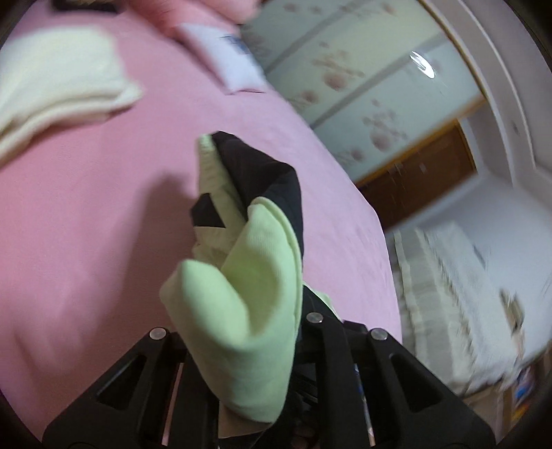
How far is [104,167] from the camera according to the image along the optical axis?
0.230m

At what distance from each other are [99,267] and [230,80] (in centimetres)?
79.3

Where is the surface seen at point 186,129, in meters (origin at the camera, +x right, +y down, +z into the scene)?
(-0.189, -0.203, 0.409)

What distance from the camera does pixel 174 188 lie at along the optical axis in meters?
0.316

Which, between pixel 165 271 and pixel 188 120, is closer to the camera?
pixel 165 271

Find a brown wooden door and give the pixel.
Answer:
[421, 173]

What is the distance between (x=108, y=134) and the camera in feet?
0.816

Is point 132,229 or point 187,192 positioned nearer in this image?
point 132,229

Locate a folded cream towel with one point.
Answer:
(52, 86)

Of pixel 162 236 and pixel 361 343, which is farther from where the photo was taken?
pixel 162 236

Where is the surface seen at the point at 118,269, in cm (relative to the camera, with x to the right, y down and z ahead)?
(-17.7, 5.4, 19.2)

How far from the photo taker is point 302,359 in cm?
6.7

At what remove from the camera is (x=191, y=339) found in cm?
5.1

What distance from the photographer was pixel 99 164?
223 millimetres

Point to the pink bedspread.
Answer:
[86,225]

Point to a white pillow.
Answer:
(231, 62)

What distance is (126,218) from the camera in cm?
23.3

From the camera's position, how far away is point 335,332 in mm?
73

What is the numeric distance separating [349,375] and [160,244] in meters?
0.267

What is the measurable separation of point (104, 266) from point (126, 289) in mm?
38

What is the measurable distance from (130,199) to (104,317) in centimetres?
16.6
